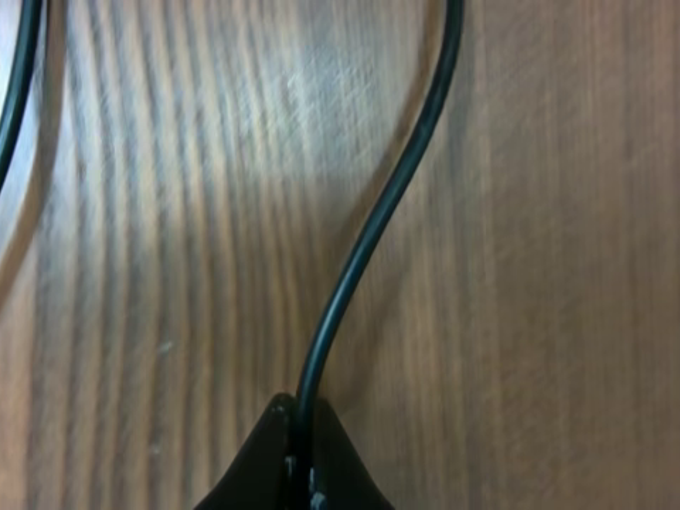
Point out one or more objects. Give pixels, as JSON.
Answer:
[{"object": "thin black cord", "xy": [364, 242]}]

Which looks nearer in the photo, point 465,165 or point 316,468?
point 316,468

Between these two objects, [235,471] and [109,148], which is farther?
[109,148]

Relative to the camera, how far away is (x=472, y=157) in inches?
4.16

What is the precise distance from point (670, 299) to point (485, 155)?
59mm

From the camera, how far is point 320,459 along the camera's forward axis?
0.216 ft

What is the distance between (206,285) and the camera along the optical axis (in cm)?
9.9

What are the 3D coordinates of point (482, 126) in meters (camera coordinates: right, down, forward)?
(0.032, -0.029, 0.105)

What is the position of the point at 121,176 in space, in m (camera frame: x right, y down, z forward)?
(-0.046, -0.017, 0.094)

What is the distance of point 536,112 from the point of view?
4.21 inches

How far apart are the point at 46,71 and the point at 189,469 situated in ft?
0.30

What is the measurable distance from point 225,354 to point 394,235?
46 millimetres

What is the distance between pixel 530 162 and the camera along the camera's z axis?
0.354ft

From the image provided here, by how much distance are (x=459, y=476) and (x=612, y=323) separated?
5.2cm

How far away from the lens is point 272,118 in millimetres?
97

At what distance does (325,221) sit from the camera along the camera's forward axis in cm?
10.2

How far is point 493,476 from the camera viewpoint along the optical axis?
0.12 metres
